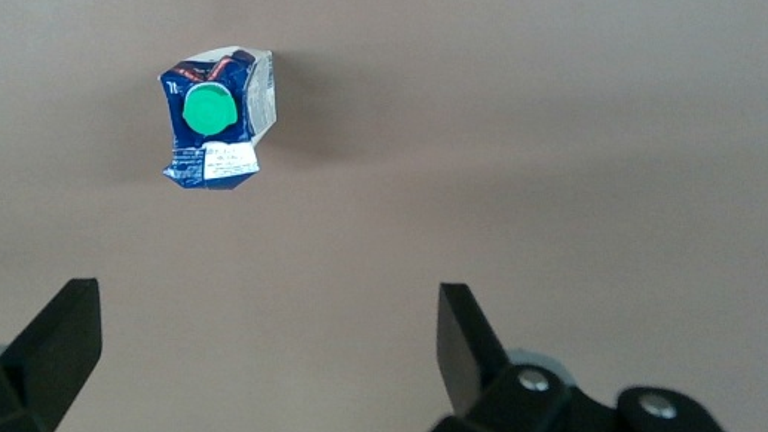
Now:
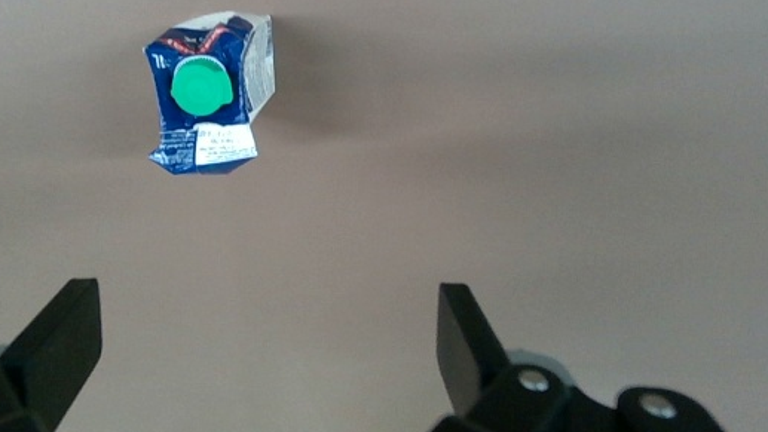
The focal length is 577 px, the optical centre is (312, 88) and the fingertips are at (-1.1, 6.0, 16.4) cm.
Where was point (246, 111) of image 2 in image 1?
[249, 133]
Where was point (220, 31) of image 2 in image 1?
[226, 62]
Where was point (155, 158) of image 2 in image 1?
[168, 173]
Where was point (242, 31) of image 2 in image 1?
[246, 62]
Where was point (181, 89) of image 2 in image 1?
[192, 111]
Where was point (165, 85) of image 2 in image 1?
[177, 108]
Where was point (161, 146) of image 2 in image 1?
[173, 162]
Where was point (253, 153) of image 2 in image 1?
[255, 168]
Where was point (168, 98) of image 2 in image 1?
[180, 119]
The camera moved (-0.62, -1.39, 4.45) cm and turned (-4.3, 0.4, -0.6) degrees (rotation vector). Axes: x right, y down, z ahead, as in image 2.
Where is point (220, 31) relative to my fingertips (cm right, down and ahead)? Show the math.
Same point in image 1: (226, 62)
Lens distortion: small
With the camera's turn undone = (226, 62) rotated by (4.3, -0.4, 0.6) degrees = (222, 17)
Shift in y = 17 - 31 = -14 px
Pixels from centre = 17 - 88 = -71 px
Depth = (focal length * move down - pixels from centre * move ahead) / shift = (577 * (-1.39) - (-71) * 4.45) / (-14) = (-802.03 - (-315.95)) / (-14) = -486.08 / (-14) = 34.7 cm
Right of the camera = (x - centre x) * depth / focal length = (220 - 312) * 34.7 / 577 = -5.5 cm
Down from the camera = (y - centre y) * depth / focal length = (31 - 88) * 34.7 / 577 = -3.4 cm
From the fingertips = (right, down, depth) - fingertips = (-5.5, -3.4, 34.7) - (-1.1, 6.0, 16.4) = (-4.4, -9.4, 18.3) cm
Between the fingers? no
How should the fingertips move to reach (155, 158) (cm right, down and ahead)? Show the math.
Same point in image 1: (168, 173)
Lens distortion: small
With the camera's turn undone = (168, 173) rotated by (4.3, -0.4, 0.6) degrees = (164, 128)
Shift in y = 128 - 158 = -30 px
Pixels from centre = 128 - 88 = 40 px
Depth = (focal length * move down - pixels from centre * move ahead) / shift = (577 * (-1.39) - 40 * 4.45) / (-30) = (-802.03 - 178) / (-30) = -980.03 / (-30) = 32.7 cm
Right of the camera = (x - centre x) * depth / focal length = (155 - 312) * 32.7 / 577 = -8.9 cm
Down from the camera = (y - centre y) * depth / focal length = (158 - 88) * 32.7 / 577 = 4.0 cm
From the fingertips = (right, down, depth) - fingertips = (-8.9, 4.0, 32.7) - (-1.1, 6.0, 16.4) = (-7.8, -2.0, 16.3) cm
Between the fingers? no
